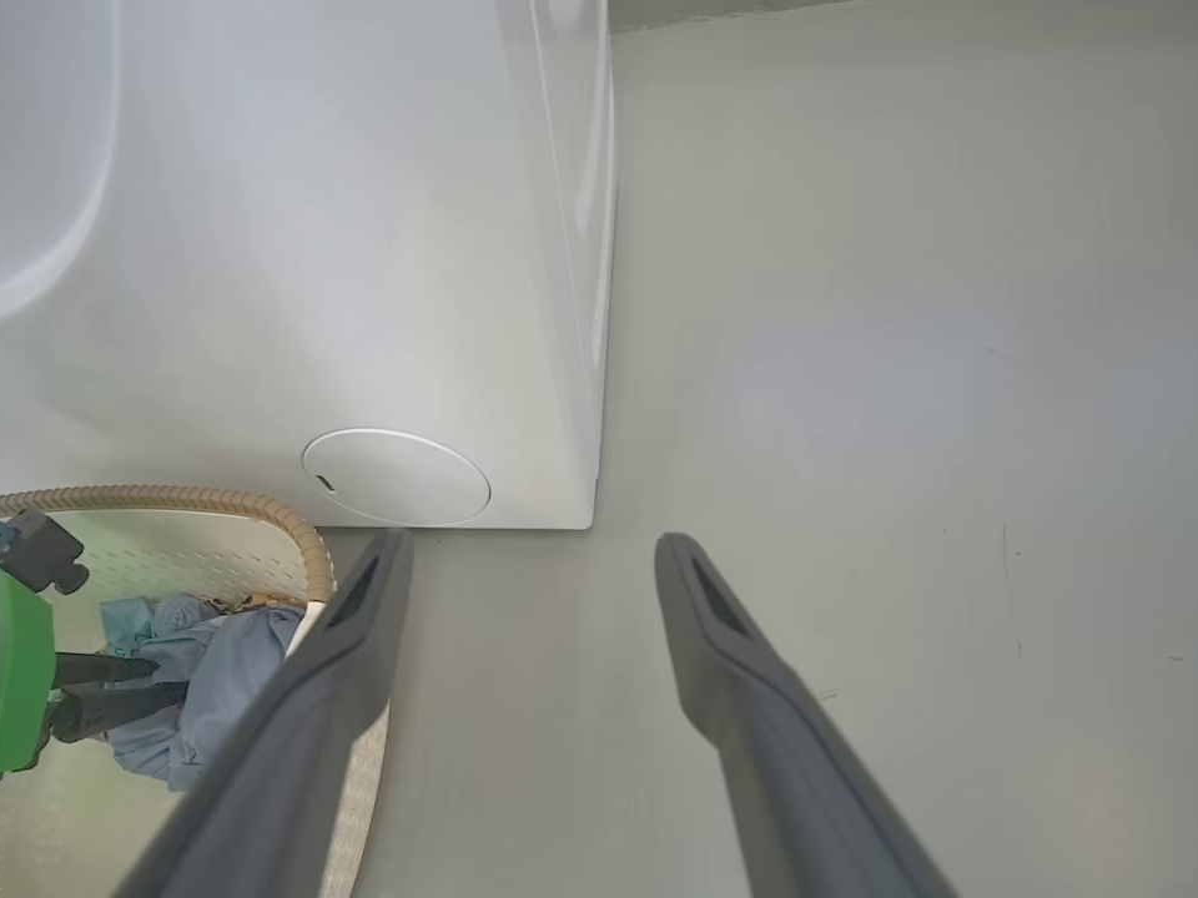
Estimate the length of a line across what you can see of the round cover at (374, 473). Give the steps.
Real size ~ 10.3 cm
Opposite edges: (302, 457), (490, 501)
Size in pixels = sqrt((490 - 302)**2 + (501 - 457)**2) = 193 px
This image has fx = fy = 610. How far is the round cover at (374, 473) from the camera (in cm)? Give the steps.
Distance from the camera = focal length * real size / size in pixels = 610 * 10.3 / 193 = 32.6 cm
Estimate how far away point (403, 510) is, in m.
0.361
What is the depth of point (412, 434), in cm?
29.6
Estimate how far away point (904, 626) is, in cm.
31.2
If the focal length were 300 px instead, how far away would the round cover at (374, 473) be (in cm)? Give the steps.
Distance from the camera = focal length * real size / size in pixels = 300 * 10.3 / 193 = 16.0 cm
